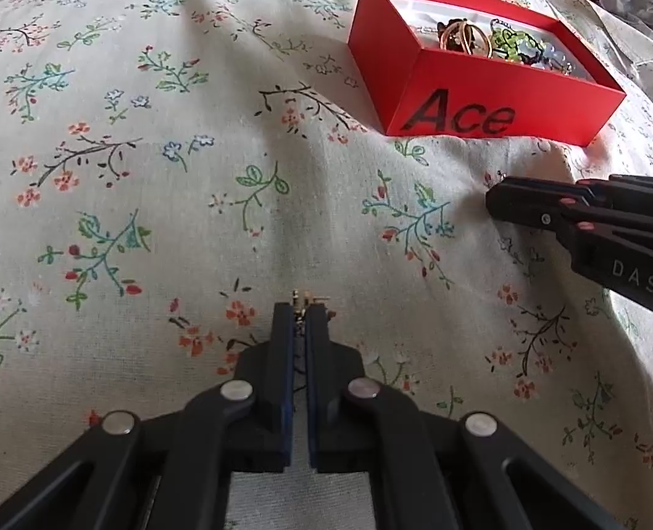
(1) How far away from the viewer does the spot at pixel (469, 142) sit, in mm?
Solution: Estimated at 196 mm.
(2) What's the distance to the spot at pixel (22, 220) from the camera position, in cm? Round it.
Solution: Somewhere near 11 cm.
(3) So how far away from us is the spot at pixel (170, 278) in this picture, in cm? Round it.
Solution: The camera is 12 cm from the spot at pixel (170, 278).
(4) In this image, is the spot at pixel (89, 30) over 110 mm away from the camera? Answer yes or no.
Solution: Yes
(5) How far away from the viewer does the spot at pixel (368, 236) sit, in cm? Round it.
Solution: Looks like 15 cm.
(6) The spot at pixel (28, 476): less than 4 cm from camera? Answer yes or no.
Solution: No
